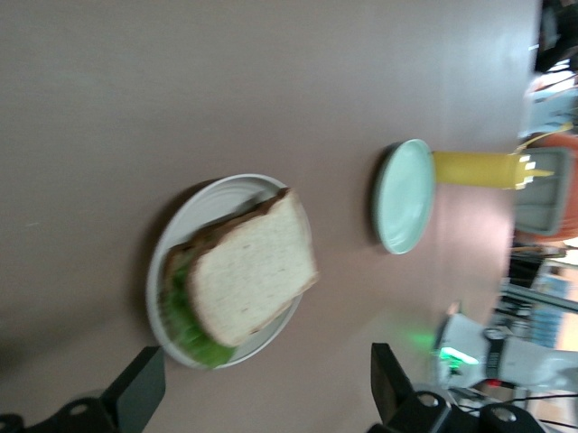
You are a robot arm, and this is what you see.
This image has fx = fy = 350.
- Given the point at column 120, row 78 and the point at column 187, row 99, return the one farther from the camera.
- The point at column 187, row 99.
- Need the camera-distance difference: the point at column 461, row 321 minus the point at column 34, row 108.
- 71.3cm.
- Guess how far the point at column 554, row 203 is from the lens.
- 166.2cm.
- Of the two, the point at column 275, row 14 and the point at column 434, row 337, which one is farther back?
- The point at column 434, row 337.
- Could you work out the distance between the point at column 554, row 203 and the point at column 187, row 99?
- 191.5cm.
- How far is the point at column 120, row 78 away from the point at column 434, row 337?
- 93.0cm.
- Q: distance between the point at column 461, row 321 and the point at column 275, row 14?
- 89.5cm.
